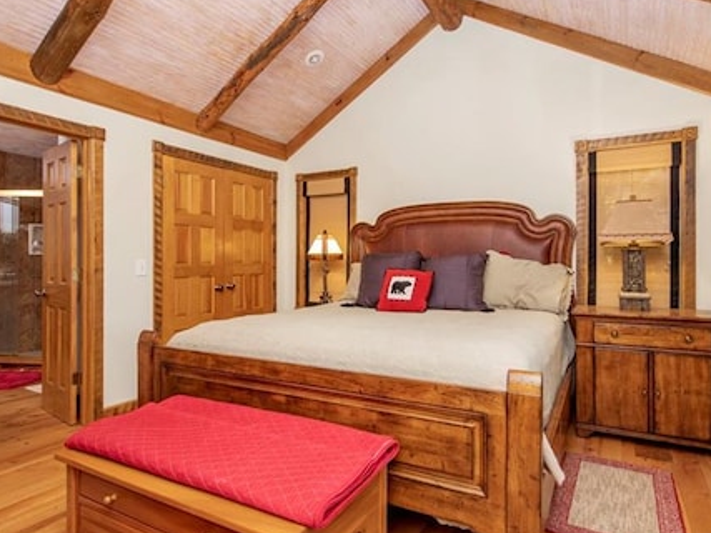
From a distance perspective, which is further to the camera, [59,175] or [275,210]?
[275,210]

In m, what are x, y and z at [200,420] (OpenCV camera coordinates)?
(-0.58, 0.59, 1.77)

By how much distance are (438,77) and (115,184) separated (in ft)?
9.22

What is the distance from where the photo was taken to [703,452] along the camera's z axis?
2456mm

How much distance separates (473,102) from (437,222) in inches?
43.0

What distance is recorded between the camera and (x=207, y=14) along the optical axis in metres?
3.21

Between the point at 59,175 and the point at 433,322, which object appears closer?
the point at 433,322

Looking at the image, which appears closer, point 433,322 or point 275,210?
point 433,322

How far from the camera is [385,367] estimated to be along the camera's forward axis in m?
1.76

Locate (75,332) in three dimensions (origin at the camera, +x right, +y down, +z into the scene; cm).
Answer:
(-197, 47, 339)

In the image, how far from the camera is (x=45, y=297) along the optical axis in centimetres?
371

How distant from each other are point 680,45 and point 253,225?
3.80 m

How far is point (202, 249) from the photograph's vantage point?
163 inches

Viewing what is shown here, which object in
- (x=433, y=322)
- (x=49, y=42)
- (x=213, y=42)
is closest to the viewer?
(x=433, y=322)

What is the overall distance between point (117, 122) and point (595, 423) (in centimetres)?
395

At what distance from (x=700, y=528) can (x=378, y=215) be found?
10.7 feet

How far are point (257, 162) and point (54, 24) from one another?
2.01 meters

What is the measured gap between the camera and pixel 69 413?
133 inches

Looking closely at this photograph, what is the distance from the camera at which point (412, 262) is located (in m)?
3.40

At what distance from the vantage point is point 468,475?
60.4 inches

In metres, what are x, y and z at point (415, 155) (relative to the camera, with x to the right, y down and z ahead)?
(0.58, -1.03, 4.17)

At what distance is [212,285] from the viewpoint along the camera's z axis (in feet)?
13.9

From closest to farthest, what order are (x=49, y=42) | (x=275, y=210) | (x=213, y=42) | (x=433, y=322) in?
(x=433, y=322) → (x=49, y=42) → (x=213, y=42) → (x=275, y=210)
